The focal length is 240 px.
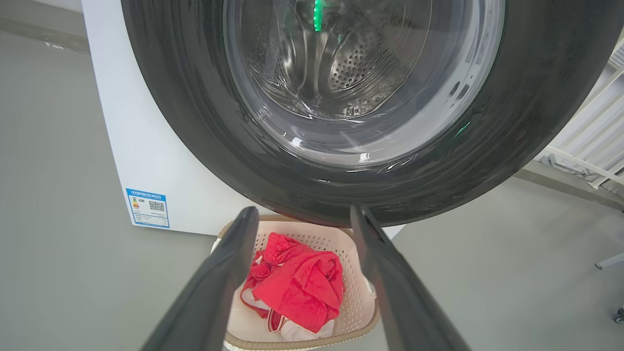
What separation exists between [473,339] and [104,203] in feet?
2.76

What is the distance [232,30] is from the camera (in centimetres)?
25.3

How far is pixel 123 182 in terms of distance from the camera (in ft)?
1.20

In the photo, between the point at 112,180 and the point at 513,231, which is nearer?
the point at 112,180

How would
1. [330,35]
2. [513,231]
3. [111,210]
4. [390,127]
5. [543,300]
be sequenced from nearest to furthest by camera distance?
1. [330,35]
2. [390,127]
3. [111,210]
4. [543,300]
5. [513,231]

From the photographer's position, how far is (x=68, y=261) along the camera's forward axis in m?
0.38

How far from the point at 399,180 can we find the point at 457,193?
0.08 m

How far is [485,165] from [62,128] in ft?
2.85

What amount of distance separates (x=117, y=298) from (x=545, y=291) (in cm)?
111.2

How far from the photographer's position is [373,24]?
0.27 metres

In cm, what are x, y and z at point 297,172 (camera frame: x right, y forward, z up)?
(-2.0, 33.9, -0.4)

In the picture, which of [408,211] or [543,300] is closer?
[408,211]

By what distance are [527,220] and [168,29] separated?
1350 mm

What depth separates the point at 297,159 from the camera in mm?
333

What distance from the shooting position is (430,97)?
13.10 inches

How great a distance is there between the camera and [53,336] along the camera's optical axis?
1.012 feet

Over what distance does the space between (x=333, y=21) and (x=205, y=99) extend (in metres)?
0.17

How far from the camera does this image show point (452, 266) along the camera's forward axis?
65.9cm

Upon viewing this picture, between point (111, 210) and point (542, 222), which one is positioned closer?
point (111, 210)

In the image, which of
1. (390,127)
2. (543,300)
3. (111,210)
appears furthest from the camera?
(543,300)

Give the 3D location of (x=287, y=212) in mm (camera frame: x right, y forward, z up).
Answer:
(-35, 354, -63)

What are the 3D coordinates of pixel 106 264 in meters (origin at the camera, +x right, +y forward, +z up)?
(-0.356, 0.398, -0.164)

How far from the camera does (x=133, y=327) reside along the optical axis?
0.35 meters
